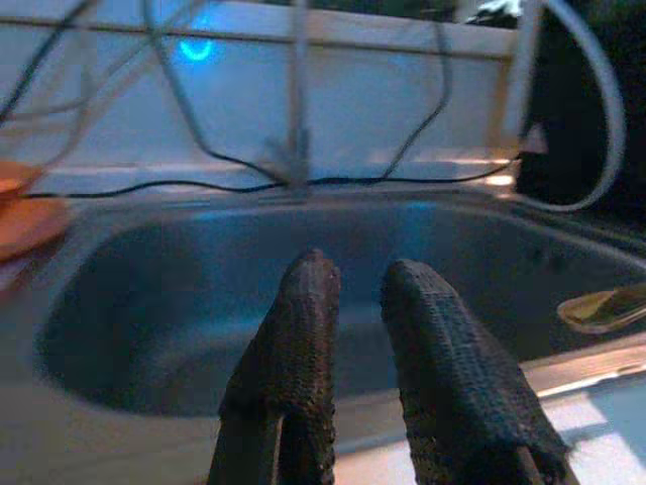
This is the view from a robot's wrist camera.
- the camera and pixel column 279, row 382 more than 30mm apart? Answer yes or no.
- yes
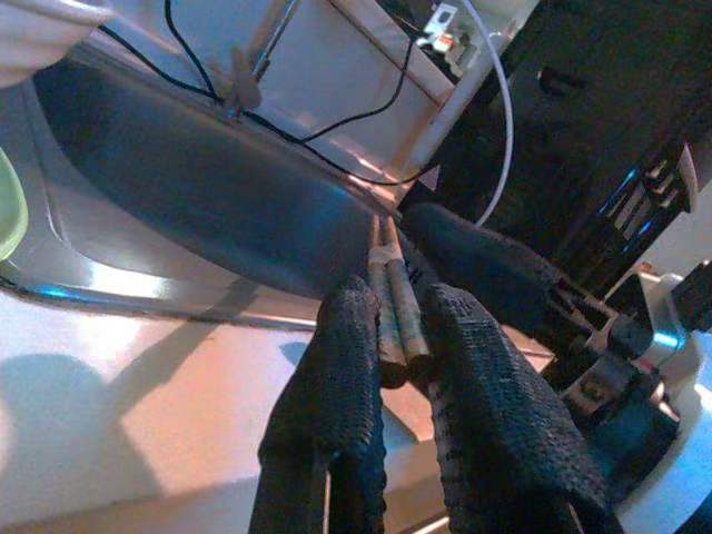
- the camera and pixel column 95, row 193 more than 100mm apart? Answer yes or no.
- yes
